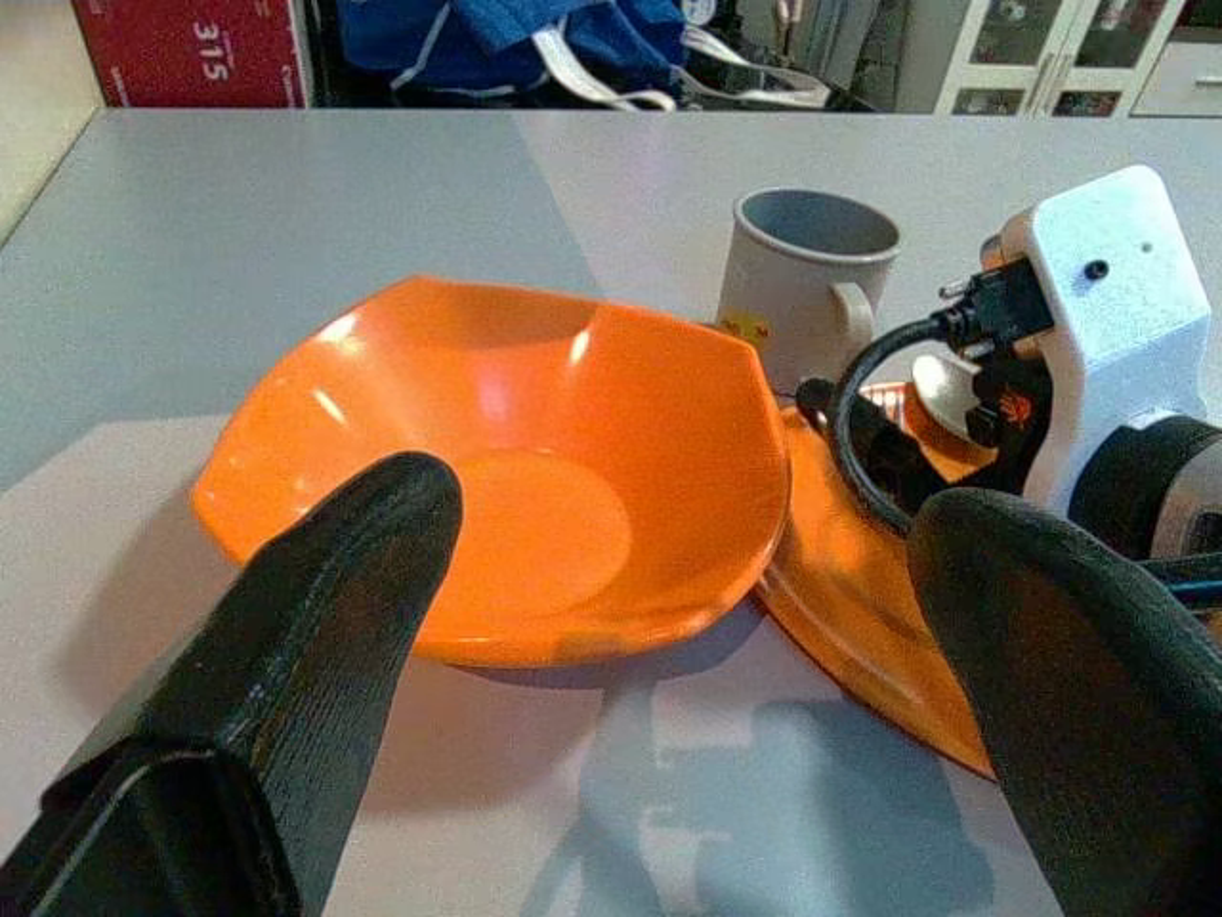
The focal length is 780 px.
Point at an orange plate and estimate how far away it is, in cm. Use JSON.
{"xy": [608, 434], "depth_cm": 32.0}
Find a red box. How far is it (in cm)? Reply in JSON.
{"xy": [163, 52], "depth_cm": 61.5}
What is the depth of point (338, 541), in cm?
7.5
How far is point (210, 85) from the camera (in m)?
0.635
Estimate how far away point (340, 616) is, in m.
0.070
